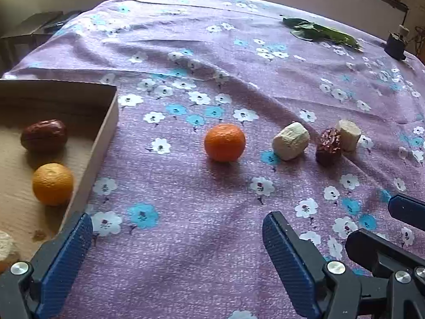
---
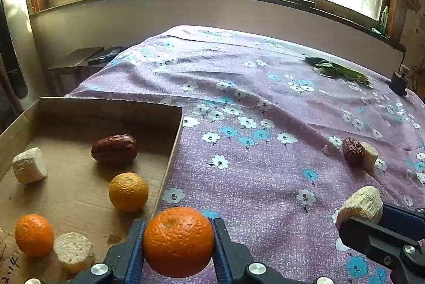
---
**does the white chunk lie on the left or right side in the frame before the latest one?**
right

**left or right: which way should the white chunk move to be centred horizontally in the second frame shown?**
right

